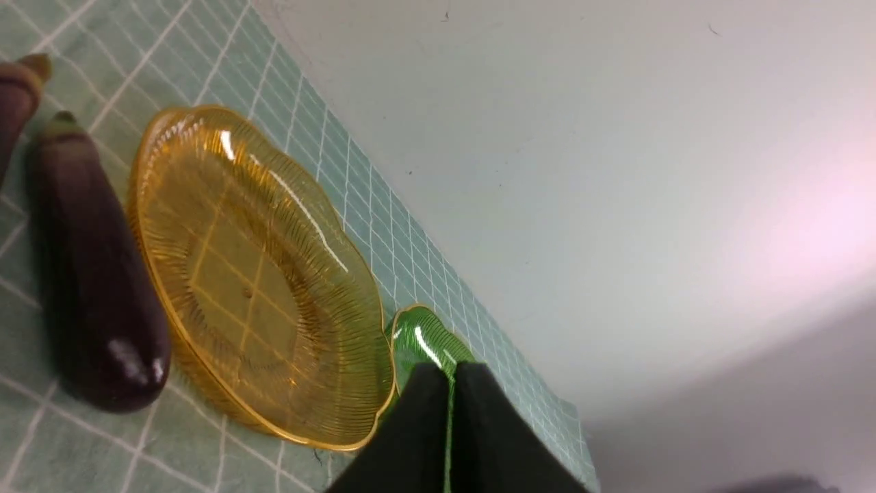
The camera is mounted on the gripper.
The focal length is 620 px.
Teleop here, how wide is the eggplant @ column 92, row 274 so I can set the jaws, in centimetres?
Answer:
Around 4.5 cm, I'd say.
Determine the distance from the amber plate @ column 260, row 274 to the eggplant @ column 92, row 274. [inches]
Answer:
Roughly 7.3 in in a straight line.
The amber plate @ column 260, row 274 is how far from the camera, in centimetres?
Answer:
That's 44.9 cm.
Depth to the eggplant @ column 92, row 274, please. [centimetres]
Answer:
Looks like 26.4 cm.
